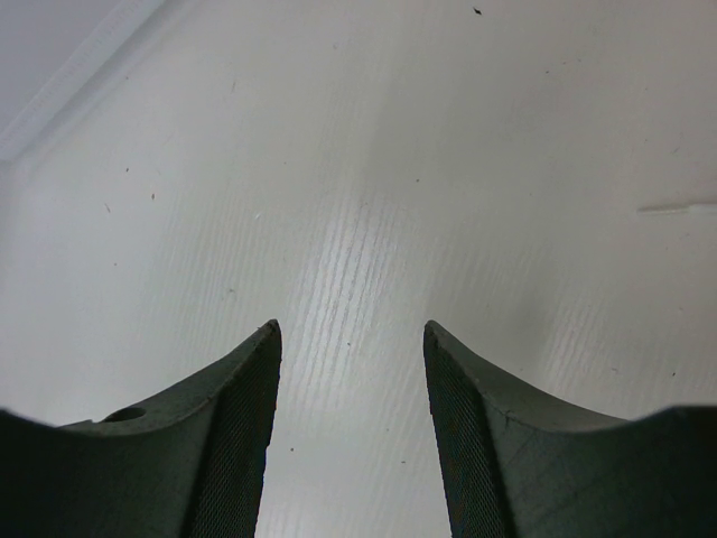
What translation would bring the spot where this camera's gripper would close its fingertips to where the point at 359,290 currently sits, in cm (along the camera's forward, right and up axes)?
(8.4, 0.3, 1.0)

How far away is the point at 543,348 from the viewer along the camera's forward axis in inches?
7.98

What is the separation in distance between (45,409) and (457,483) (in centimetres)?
33.6

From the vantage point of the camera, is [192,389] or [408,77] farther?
[408,77]

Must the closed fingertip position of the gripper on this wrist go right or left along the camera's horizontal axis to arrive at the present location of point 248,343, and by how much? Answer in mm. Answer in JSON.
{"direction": "left", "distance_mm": 28}

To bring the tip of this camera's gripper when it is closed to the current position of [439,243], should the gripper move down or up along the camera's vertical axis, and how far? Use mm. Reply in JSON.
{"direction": "up", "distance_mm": 34}

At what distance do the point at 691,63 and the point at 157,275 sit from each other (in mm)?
297

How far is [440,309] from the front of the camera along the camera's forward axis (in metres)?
0.219

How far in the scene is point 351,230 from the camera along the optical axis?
23.3 centimetres

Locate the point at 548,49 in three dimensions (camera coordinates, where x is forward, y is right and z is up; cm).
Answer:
(19.9, 8.8, 10.1)

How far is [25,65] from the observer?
314mm

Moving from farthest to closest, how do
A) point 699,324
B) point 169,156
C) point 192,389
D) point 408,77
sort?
point 169,156
point 408,77
point 699,324
point 192,389

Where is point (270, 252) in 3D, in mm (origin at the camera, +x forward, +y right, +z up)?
(250, -49, 10)

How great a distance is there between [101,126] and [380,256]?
0.702ft

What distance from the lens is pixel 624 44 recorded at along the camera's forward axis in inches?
7.42

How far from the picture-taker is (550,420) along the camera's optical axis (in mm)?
68

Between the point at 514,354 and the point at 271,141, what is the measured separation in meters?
0.172

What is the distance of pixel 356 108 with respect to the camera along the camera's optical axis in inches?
9.07

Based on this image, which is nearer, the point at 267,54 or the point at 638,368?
the point at 638,368

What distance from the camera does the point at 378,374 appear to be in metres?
0.230

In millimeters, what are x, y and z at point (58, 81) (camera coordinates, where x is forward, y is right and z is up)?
(304, -208, 132)

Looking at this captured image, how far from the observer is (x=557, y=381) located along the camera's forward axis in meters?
0.201

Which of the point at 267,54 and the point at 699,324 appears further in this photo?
the point at 267,54

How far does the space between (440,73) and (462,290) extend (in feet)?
0.353

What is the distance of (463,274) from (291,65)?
0.148m

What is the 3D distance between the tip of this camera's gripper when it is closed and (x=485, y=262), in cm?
9.2

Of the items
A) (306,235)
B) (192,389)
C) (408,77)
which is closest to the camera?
(192,389)
